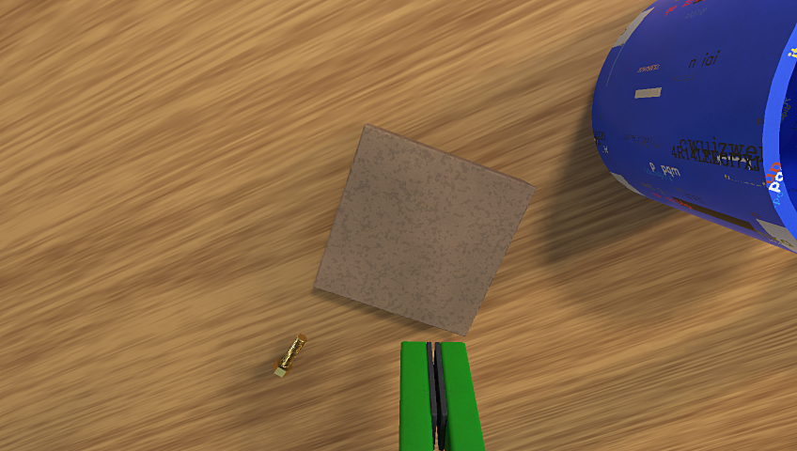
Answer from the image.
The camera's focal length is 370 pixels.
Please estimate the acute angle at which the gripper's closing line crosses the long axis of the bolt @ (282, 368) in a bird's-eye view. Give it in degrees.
57
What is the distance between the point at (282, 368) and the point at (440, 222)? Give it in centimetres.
12.8
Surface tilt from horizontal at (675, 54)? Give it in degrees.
89
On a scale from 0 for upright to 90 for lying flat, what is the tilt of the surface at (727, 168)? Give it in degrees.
0
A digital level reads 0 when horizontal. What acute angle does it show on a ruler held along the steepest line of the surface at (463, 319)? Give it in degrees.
0
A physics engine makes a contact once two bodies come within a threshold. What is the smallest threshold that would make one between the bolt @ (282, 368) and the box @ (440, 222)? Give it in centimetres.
4.1
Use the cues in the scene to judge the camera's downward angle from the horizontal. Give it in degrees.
73
